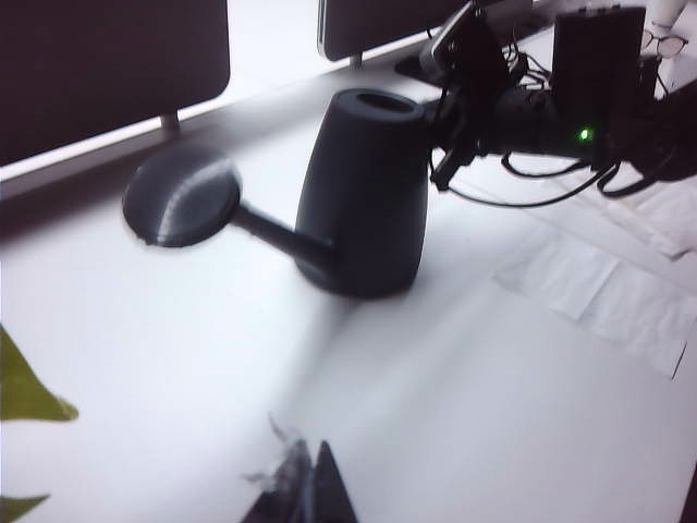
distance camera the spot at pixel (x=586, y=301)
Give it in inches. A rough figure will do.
20

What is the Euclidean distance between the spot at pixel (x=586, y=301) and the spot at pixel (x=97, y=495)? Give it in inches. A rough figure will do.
18

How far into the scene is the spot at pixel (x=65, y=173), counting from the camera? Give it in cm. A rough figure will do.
59

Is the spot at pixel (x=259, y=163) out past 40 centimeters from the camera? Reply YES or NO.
YES

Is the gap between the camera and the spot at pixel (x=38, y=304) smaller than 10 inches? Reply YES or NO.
NO

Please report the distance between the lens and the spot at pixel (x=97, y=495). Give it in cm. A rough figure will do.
33

